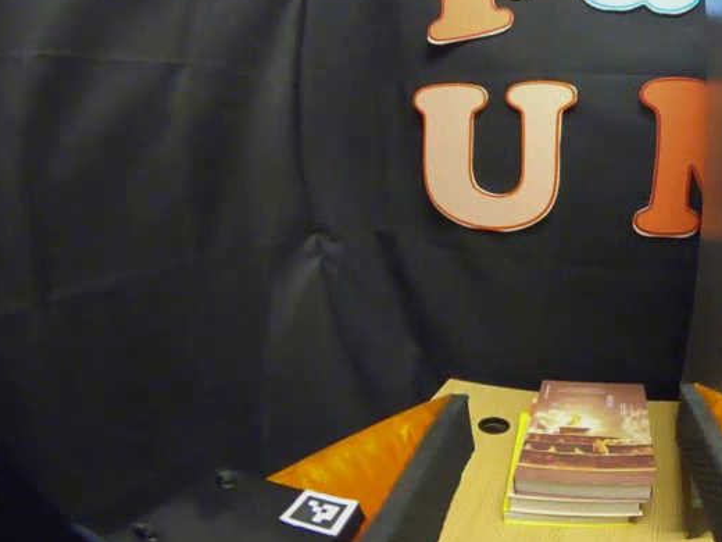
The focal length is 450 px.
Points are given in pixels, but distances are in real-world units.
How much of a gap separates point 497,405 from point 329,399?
1.290ft

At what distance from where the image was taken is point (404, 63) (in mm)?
795

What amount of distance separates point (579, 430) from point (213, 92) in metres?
0.865

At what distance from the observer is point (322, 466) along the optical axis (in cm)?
11.7

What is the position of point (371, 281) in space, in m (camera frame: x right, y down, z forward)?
(0.022, 0.025, 0.986)

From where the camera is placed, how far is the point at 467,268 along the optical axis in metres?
0.862

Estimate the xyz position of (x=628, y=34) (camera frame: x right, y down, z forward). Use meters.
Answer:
(0.405, -0.445, 0.528)

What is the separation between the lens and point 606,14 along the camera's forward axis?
54.1cm

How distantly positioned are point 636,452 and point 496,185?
1.823 feet

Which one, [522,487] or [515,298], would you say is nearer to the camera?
[522,487]

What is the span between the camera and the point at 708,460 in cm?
8.4

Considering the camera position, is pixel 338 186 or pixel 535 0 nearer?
pixel 535 0

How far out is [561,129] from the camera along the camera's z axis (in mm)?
644

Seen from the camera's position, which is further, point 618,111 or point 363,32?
point 363,32

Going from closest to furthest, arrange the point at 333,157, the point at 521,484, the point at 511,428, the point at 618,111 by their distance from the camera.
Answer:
1. the point at 521,484
2. the point at 618,111
3. the point at 511,428
4. the point at 333,157

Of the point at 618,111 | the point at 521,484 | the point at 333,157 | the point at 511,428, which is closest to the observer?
the point at 521,484

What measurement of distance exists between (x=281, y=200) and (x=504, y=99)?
501 millimetres

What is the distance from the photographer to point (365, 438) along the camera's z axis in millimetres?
131

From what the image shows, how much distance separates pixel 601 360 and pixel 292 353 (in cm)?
64.0

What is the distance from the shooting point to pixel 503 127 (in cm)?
71.0

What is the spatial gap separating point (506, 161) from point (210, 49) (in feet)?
2.062

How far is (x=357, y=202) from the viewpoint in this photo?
0.935 metres

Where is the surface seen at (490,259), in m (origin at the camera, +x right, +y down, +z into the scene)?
(0.247, -0.025, 0.820)
